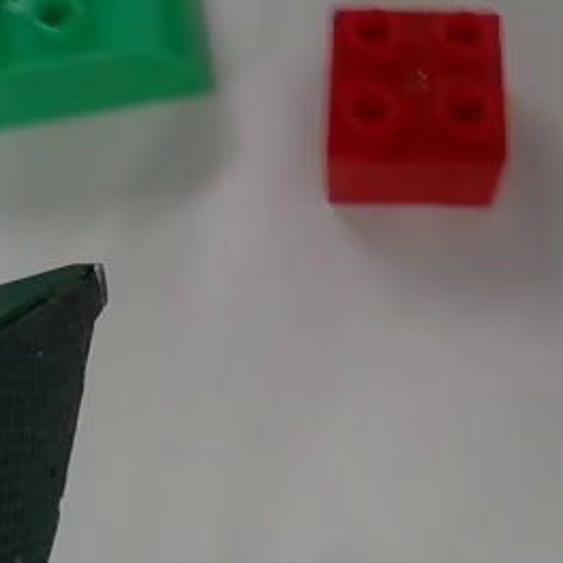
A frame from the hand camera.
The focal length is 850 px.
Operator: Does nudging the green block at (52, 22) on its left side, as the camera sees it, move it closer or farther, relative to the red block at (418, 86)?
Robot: closer
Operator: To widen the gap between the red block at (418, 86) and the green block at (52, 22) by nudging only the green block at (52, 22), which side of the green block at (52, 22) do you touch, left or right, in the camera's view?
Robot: right
